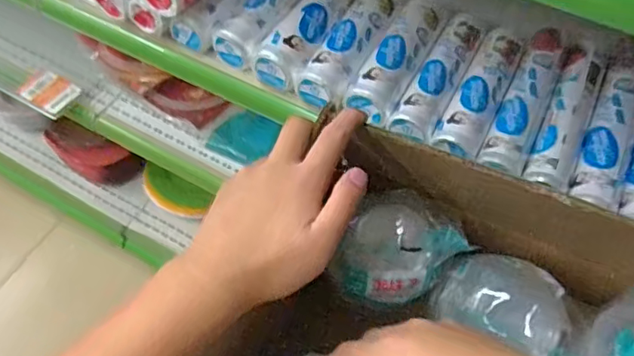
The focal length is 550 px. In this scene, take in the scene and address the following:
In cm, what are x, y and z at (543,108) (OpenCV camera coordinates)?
(26.0, -8.0, 62.8)

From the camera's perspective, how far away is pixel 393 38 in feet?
2.120

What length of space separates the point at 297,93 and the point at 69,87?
62.6cm

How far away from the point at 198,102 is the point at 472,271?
0.729 m

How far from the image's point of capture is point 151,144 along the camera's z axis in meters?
1.025

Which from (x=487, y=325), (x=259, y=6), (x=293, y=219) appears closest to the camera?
(x=293, y=219)

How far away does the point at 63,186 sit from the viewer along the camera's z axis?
159.7 centimetres

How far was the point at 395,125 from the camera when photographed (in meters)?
0.605

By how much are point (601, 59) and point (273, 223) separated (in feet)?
1.721

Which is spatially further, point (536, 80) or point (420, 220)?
point (536, 80)

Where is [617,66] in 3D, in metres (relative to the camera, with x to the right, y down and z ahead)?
(0.371, -0.138, 0.673)

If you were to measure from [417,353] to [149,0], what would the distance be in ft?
1.697

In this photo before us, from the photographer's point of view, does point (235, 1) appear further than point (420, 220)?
Yes

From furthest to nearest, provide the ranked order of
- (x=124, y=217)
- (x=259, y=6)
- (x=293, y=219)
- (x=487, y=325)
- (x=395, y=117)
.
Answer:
(x=124, y=217), (x=259, y=6), (x=395, y=117), (x=487, y=325), (x=293, y=219)

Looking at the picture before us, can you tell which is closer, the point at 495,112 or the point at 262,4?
the point at 495,112

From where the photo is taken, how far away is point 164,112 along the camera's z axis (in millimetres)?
1090

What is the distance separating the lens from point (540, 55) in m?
0.663

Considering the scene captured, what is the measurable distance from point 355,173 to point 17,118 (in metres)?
1.485

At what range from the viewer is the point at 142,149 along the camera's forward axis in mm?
1047

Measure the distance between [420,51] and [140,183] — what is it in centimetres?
98.2

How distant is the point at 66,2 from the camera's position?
0.786 m

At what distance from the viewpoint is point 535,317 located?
1.528ft

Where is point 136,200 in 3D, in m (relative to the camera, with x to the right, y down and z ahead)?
(-0.476, 0.058, 1.447)
